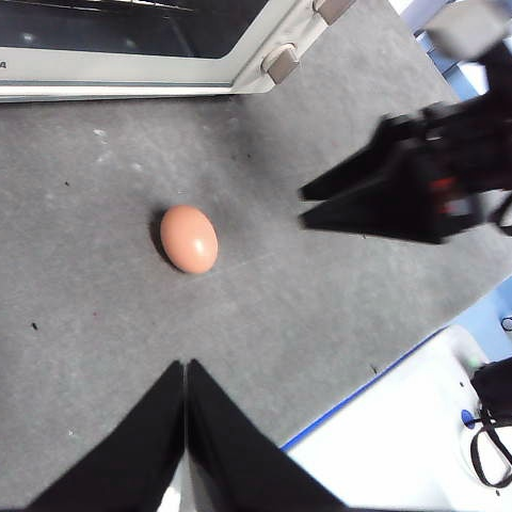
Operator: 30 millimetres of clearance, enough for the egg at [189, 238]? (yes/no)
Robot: No
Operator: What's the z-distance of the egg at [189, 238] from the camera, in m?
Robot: Estimated at 0.378 metres.
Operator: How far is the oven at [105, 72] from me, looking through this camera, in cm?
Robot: 38.8 centimetres or so.
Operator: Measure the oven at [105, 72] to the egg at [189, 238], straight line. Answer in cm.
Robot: I'd say 15.0 centimetres.
